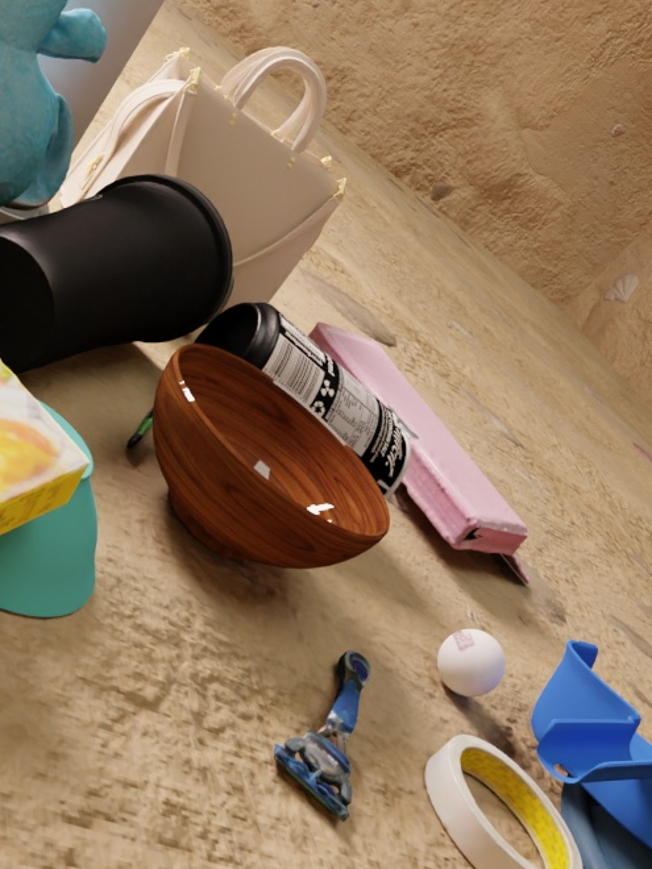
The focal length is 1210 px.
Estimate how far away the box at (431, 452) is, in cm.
99.8
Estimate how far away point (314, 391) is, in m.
0.729
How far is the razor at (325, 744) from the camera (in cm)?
58.4
